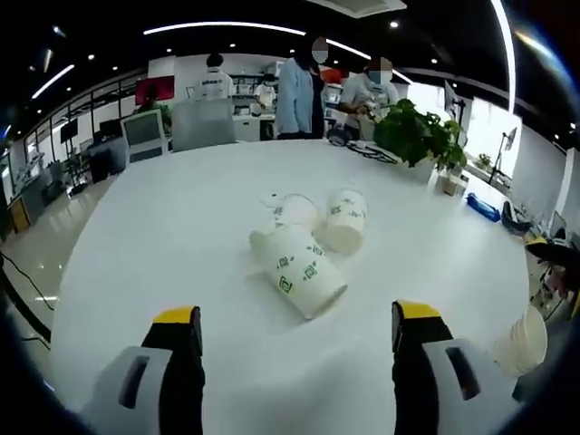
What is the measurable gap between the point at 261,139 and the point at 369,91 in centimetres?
192.2

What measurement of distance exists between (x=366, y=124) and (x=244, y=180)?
122.8 centimetres

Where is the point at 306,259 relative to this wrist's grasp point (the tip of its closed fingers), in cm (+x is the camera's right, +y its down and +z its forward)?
(1.4, -1.1, 5.2)

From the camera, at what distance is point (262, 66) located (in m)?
3.92

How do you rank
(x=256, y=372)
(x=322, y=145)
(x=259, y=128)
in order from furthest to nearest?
(x=259, y=128), (x=322, y=145), (x=256, y=372)

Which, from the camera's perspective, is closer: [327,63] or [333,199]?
[333,199]

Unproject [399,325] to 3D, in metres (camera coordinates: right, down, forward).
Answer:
(0.056, 0.058, 0.079)

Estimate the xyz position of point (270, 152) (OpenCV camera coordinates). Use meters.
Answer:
(-0.094, -0.251, 0.714)

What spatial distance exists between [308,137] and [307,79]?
1.491ft

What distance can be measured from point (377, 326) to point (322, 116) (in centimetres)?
148.1

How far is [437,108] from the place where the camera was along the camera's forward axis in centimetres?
362.2

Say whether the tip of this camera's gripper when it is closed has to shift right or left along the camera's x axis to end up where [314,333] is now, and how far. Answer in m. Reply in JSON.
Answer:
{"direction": "right", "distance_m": 0.022}

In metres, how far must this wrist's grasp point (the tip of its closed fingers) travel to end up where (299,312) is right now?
0.08

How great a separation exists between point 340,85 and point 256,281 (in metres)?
6.37

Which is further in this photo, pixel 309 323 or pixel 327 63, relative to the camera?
pixel 327 63

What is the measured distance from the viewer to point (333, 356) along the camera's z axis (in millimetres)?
145

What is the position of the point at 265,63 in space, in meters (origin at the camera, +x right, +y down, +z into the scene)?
(-0.799, -4.138, 3.913)

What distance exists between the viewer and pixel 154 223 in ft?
0.95

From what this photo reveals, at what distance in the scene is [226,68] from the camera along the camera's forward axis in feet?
11.40

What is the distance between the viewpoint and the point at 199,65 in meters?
3.12

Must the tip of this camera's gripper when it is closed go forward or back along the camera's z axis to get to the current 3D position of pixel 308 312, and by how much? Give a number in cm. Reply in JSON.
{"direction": "forward", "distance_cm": 4.3}

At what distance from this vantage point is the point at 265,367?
0.13 metres

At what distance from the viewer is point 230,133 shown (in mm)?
1220

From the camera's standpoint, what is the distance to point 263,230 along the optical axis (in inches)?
8.46

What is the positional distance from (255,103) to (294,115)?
3.77 meters

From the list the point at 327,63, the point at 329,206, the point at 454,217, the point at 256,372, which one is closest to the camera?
the point at 256,372

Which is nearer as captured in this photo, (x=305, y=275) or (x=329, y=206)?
(x=305, y=275)
